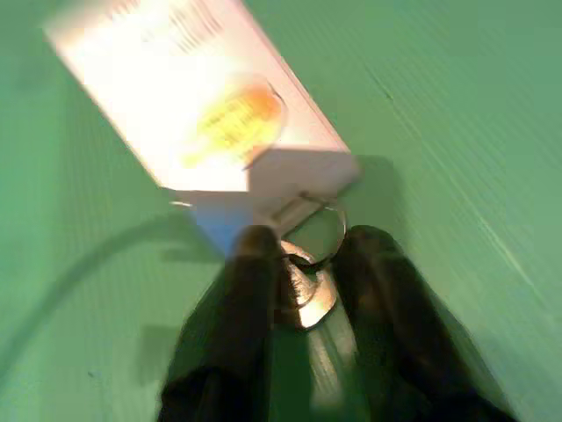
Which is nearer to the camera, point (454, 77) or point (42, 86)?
point (454, 77)

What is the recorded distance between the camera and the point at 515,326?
0.096 meters

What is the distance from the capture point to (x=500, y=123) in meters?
0.116

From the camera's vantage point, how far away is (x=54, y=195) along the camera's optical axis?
0.148 metres

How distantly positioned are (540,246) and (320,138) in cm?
7.0

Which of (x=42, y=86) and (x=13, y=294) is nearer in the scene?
(x=13, y=294)

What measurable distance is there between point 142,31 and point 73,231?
0.082 m

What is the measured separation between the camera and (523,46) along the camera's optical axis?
12.2 centimetres

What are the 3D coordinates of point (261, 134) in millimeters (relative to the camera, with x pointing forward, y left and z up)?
(108, 7, 23)

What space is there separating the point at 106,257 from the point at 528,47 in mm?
167

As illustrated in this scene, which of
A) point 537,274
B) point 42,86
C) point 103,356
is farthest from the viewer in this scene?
point 42,86

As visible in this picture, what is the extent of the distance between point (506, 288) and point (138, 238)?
0.121m

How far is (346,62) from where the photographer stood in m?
0.135

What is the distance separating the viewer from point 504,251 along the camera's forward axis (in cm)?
10.4

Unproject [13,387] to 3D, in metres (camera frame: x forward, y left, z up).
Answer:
(0.126, 0.095, -0.062)

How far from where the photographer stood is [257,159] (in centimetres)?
11.3

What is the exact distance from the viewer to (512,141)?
0.114 metres
